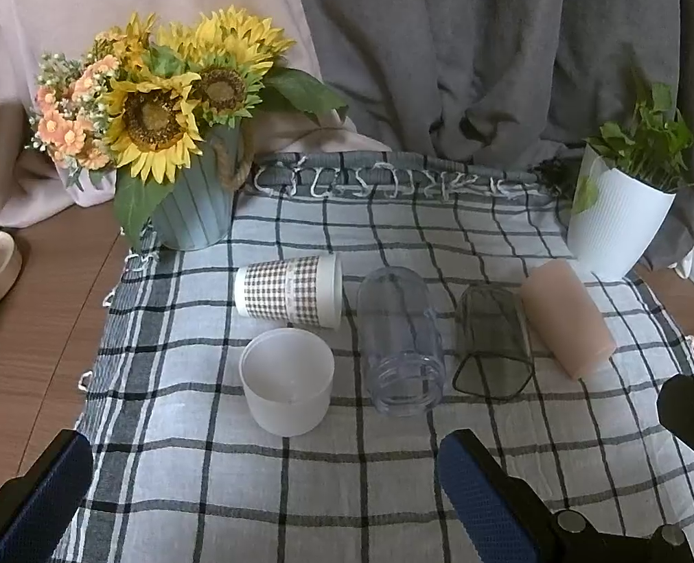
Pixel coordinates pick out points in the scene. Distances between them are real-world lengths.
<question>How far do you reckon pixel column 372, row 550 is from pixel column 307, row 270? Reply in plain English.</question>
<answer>Looks like 23.3 centimeters.</answer>
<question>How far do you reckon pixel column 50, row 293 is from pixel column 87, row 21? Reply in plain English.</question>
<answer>Looks like 33.8 centimeters.</answer>
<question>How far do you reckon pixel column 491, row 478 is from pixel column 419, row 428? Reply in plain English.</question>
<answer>Looks like 25.8 centimeters.</answer>
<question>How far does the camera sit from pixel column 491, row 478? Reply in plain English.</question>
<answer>8.4 centimeters or so.</answer>
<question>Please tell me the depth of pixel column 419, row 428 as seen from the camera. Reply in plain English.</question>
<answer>I'd say 32.9 centimeters.</answer>
